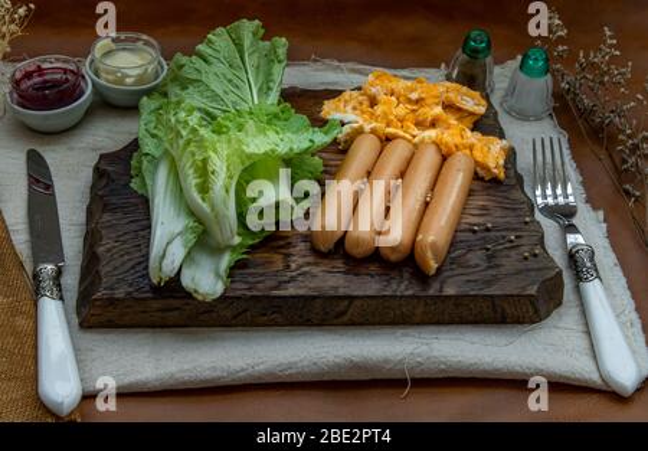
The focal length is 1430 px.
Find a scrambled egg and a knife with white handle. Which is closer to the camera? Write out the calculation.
Scrambled egg: at (419, 117), depth ≈ 105.7 cm
Knife with white handle: at (51, 293), depth ≈ 94.7 cm
Comparison: 94.7 < 105.7
Answer: knife with white handle
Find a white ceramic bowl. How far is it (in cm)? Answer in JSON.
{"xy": [54, 115], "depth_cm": 106.5}
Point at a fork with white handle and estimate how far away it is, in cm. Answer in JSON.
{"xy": [582, 267], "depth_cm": 98.7}
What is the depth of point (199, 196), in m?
0.94
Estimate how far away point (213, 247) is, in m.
0.95
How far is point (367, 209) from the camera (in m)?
0.97
